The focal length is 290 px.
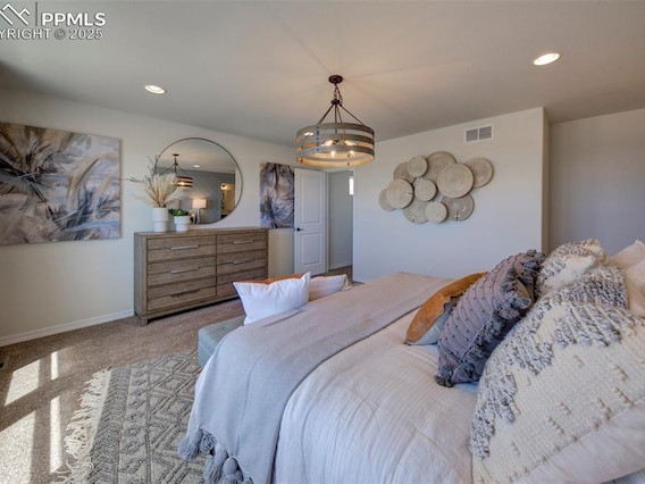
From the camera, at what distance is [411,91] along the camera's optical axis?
2842mm

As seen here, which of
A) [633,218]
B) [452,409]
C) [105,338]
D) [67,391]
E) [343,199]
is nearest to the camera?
[452,409]

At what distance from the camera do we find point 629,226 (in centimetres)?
351

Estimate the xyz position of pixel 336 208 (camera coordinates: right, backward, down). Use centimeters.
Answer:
(33, -662, -76)

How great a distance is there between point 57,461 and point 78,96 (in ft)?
10.4

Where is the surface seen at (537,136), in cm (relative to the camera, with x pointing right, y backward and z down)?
(248, -331, -121)

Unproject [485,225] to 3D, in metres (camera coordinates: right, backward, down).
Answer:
(2.13, -3.77, -0.21)

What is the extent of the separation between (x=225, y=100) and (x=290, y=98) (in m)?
0.69

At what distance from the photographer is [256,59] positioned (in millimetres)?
2269

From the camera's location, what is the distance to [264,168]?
4.82 metres

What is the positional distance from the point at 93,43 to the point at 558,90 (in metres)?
3.98

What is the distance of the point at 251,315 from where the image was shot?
172 cm

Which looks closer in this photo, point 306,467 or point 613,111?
point 306,467

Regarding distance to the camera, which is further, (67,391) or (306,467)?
(67,391)

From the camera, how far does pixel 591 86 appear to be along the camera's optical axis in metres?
2.73

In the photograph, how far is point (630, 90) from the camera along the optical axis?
2.81 m

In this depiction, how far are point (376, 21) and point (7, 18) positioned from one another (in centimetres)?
233

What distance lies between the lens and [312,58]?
7.32 ft

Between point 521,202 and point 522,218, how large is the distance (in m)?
0.19

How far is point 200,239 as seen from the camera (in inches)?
145

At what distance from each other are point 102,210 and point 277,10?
2911 millimetres

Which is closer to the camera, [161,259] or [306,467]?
[306,467]

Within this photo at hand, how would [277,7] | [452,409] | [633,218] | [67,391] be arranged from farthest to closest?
1. [633,218]
2. [67,391]
3. [277,7]
4. [452,409]
